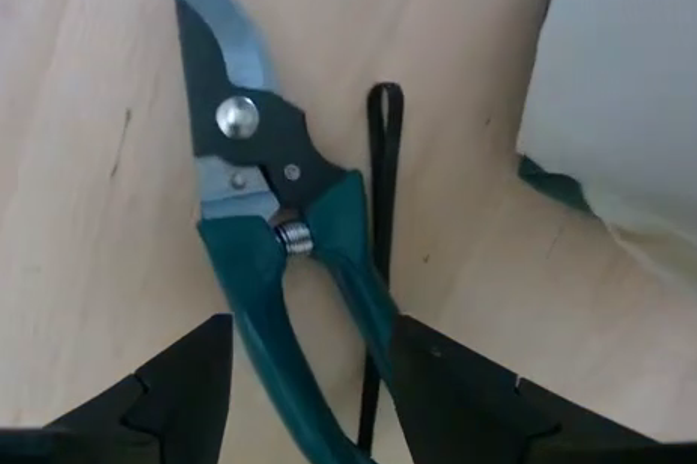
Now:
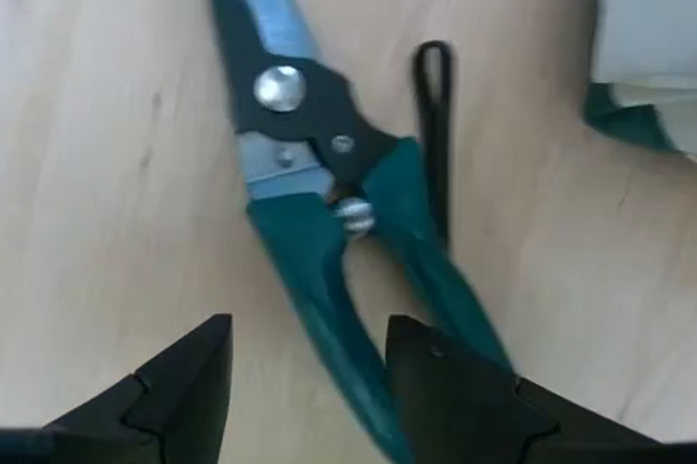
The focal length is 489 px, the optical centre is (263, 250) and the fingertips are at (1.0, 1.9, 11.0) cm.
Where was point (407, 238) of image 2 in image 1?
[343, 261]
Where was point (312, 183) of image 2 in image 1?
[260, 206]
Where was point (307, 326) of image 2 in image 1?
[243, 335]
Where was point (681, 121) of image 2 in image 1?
[599, 191]
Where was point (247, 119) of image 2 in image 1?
[205, 144]
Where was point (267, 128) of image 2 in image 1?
[223, 153]
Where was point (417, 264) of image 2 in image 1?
[348, 287]
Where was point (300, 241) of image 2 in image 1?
[243, 259]
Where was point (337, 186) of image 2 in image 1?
[283, 210]
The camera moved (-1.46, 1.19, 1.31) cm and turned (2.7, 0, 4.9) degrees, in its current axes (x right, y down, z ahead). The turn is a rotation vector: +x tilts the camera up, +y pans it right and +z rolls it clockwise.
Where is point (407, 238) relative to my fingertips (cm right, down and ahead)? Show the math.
Same point in image 1: (343, 261)
Lens distortion: small
Corrected for the turn = (343, 261) rotated by (-2.7, 0, -4.9) degrees = (345, 277)
Parallax in x = 345 - 407 = -62 px
Pixels from centre = 345 - 263 = 82 px
Depth = (focal length · move right - pixels from centre · move ahead) / parallax = (489 · (-1.46) - 82 · 1.31) / (-62) = (-713.94 - 107.42) / (-62) = -821.36 / (-62) = 13.2 cm
Right of the camera = (x - centre x) · depth / focal length = (407 - 263) · 13.2 / 489 = 3.9 cm
Down from the camera = (y - centre y) · depth / focal length = (238 - 250) · 13.2 / 489 = -0.3 cm
From the fingertips = (right, down, depth) - fingertips = (3.9, -0.3, 13.2) - (1.0, 1.9, 11.0) = (2.9, -2.2, 2.2) cm
Is that point where the fingertips would close? no
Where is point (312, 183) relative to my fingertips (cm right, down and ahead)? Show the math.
Same point in image 1: (260, 206)
Lens distortion: small
Corrected for the turn = (260, 206) rotated by (-2.7, 0, -4.9) degrees = (257, 230)
Parallax in x = 257 - 312 = -55 px
Pixels from centre = 257 - 263 = -6 px
Depth = (focal length · move right - pixels from centre · move ahead) / parallax = (489 · (-1.46) - (-6) · 1.31) / (-55) = (-713.94 - (-7.86)) / (-55) = -706.08 / (-55) = 12.8 cm
Right of the camera = (x - centre x) · depth / focal length = (312 - 263) · 12.8 / 489 = 1.3 cm
Down from the camera = (y - centre y) · depth / focal length = (183 - 250) · 12.8 / 489 = -1.8 cm
From the fingertips = (right, down, depth) - fingertips = (1.3, -1.8, 12.8) - (1.0, 1.9, 11.0) = (0.3, -3.7, 1.8) cm
Is that point where the fingertips would close? no
